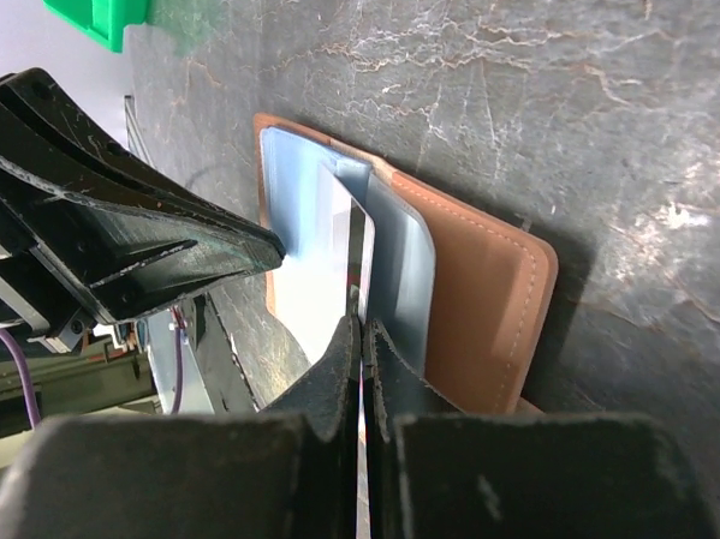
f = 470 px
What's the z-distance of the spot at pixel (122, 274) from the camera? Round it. About 0.20 meters.
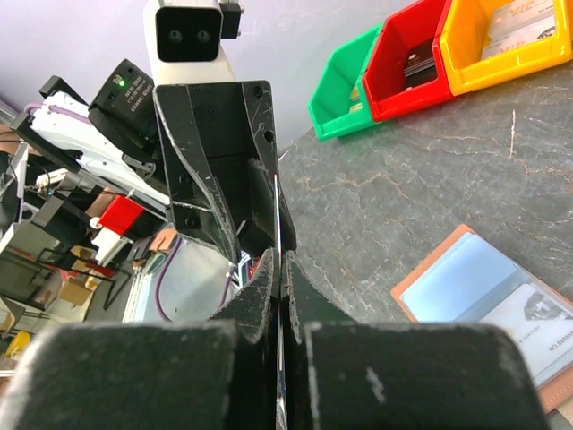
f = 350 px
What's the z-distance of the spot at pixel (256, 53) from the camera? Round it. About 0.71 meters.
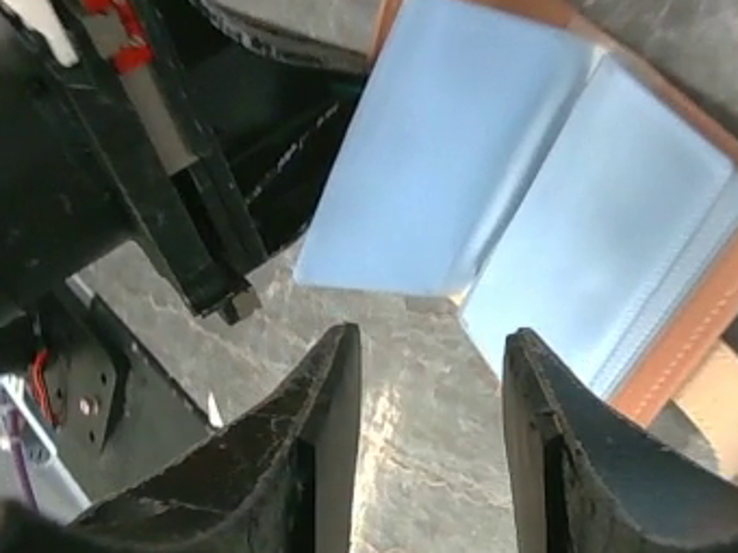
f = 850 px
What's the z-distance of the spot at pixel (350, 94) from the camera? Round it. About 0.25 meters.
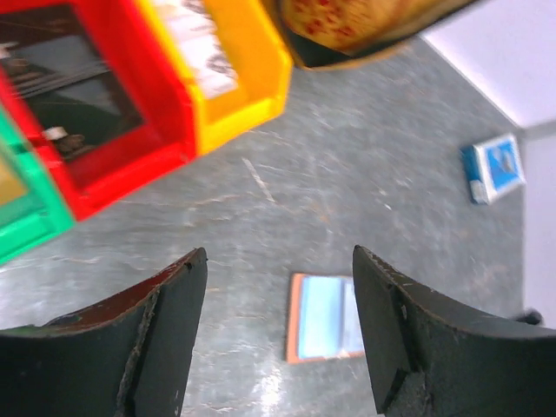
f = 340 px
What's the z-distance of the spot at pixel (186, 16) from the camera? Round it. About 0.36 meters.
